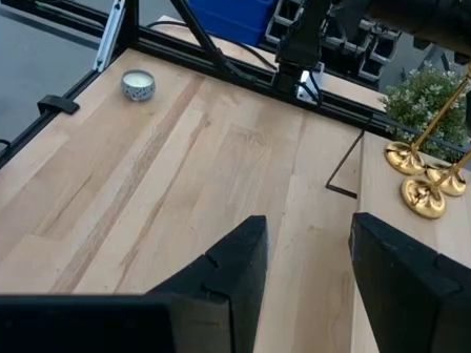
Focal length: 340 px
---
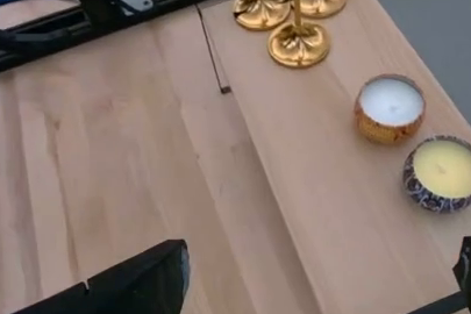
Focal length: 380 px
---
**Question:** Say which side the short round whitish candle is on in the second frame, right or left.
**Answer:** right

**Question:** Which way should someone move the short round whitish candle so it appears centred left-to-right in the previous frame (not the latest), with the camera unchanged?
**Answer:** right

